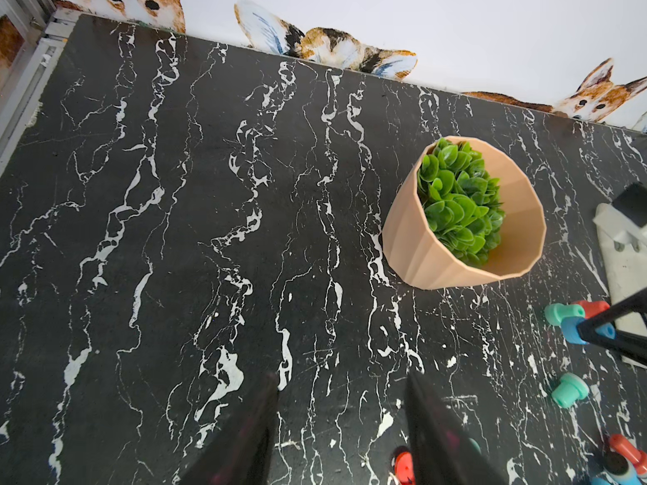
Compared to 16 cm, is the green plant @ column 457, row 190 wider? no
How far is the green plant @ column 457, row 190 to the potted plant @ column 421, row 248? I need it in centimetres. 5.5 cm
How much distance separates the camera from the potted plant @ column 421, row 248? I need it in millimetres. About 246 mm.
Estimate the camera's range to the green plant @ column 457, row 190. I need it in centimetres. About 23.9 cm.
